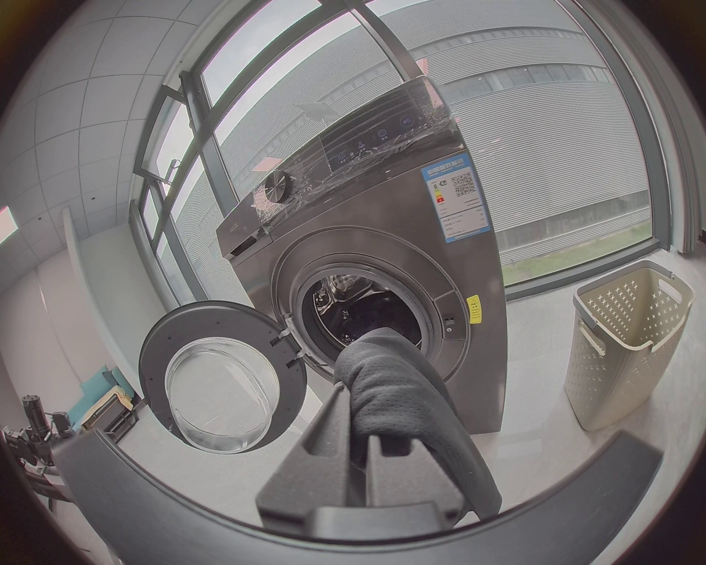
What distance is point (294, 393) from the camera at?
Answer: 18.7 in.
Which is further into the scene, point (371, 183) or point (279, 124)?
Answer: Point (279, 124).
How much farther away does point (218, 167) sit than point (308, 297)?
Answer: 30.1 in.
